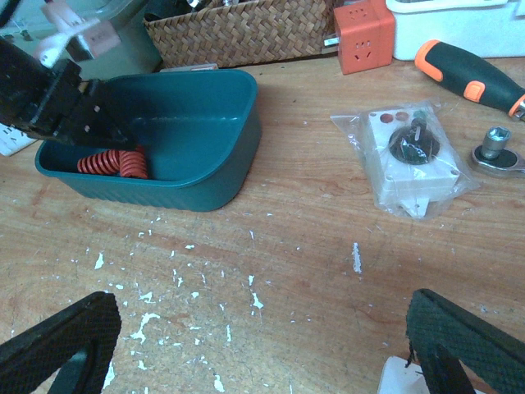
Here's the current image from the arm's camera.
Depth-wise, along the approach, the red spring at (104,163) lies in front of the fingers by 27.9cm.
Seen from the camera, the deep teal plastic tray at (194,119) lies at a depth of 41.8cm.
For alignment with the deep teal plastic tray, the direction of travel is left.
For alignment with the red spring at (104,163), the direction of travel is left.
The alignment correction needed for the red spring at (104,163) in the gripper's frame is 19.0cm to the left and 6.3cm down.
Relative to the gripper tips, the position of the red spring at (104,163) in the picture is higher.
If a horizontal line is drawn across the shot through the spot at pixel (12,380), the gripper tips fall above it.
